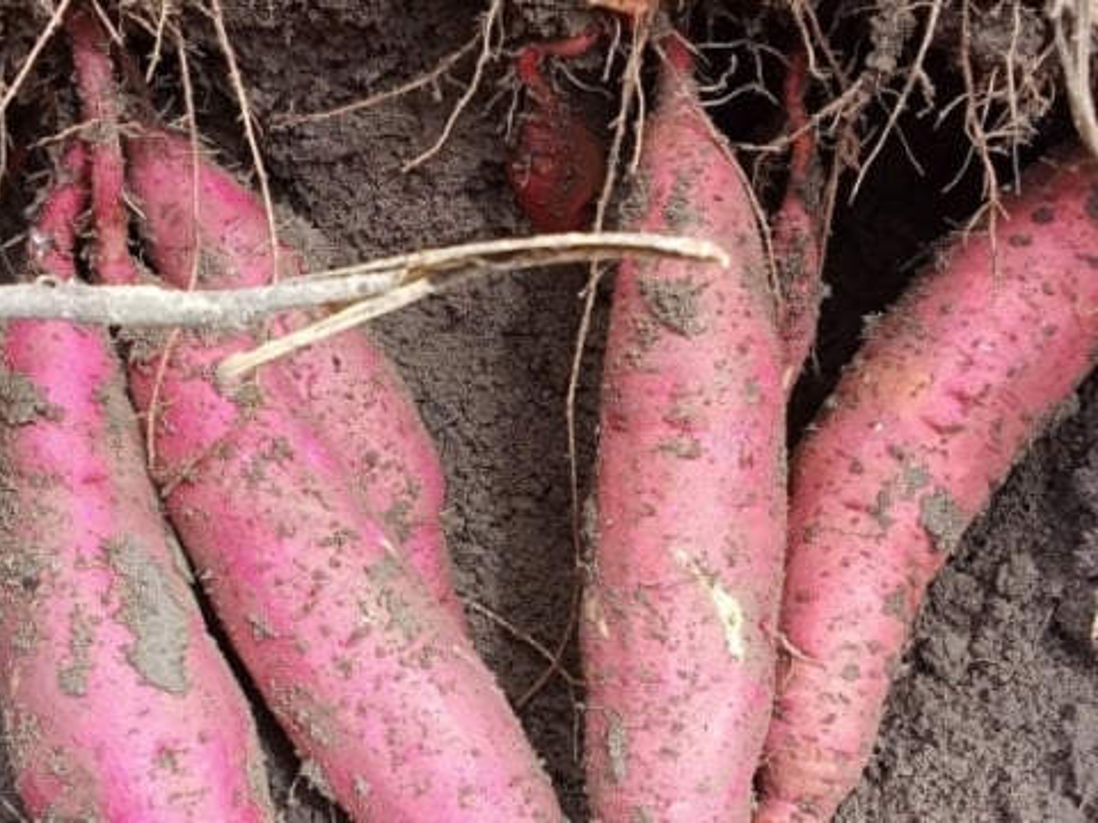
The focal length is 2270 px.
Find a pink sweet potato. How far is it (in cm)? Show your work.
Position in the image: (319, 371)
Edge pixels: (140, 138), (460, 622)
Size in the image = √((460 − 140)² + (622 − 138)²) = 580 px
Actual size ≈ 14.5 cm
Depth = focal length × actual size / size in the image = 2270 × 14.5 / 580 = 56.8 cm
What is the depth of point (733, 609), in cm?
53.4
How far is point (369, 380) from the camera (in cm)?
57.0
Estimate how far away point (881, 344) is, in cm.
56.7
